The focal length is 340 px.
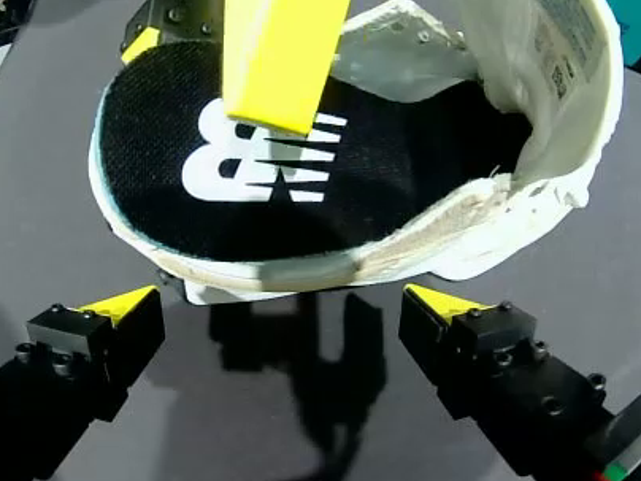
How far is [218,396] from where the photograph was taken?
178mm

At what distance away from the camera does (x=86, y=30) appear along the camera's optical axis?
0.683ft

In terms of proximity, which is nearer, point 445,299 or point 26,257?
point 445,299

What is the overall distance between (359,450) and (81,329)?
17.6 centimetres

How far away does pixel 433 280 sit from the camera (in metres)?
0.195

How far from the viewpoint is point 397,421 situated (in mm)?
182

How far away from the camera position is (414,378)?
186mm

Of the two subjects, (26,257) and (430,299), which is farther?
(26,257)

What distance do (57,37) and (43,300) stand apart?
0.820 ft

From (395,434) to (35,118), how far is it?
0.357m

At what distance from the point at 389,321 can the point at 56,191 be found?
9.51 inches

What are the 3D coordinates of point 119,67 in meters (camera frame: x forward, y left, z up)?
(0.205, 0.158, 0.131)

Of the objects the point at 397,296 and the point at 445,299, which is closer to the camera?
the point at 445,299

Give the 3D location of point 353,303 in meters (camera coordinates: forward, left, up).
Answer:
(0.191, -0.019, -0.037)

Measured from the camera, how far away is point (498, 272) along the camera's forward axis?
0.652 feet

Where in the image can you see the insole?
[245, 180]

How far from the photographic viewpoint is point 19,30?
204mm

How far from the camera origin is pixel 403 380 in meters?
0.186
